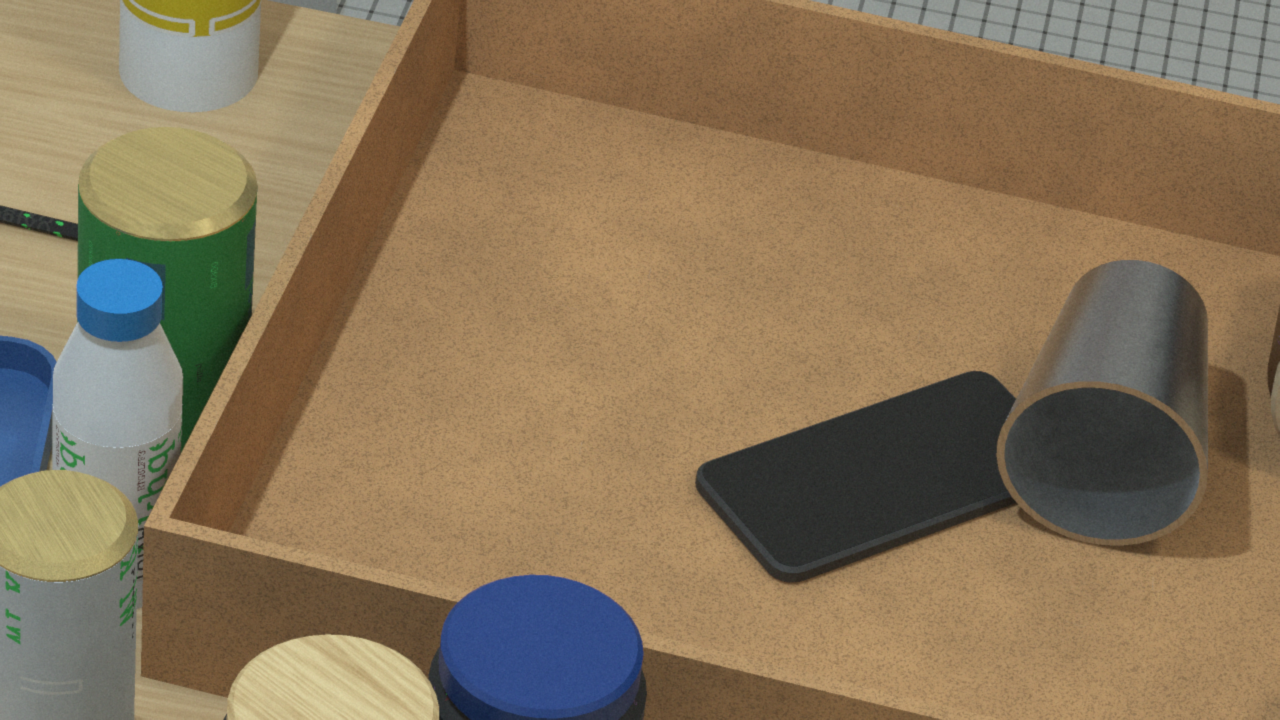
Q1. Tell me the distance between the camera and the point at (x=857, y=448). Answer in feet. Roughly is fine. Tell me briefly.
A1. Roughly 5 ft from the viewpoint.

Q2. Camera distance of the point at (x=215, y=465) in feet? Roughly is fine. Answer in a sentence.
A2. The camera is 5 ft from the point at (x=215, y=465).

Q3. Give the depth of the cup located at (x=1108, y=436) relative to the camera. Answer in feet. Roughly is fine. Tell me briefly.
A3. Approximately 5 ft.

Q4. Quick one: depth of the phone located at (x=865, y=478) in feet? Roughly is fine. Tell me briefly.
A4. About 5 ft.

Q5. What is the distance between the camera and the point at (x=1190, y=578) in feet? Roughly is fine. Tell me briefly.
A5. Maybe 5 ft.

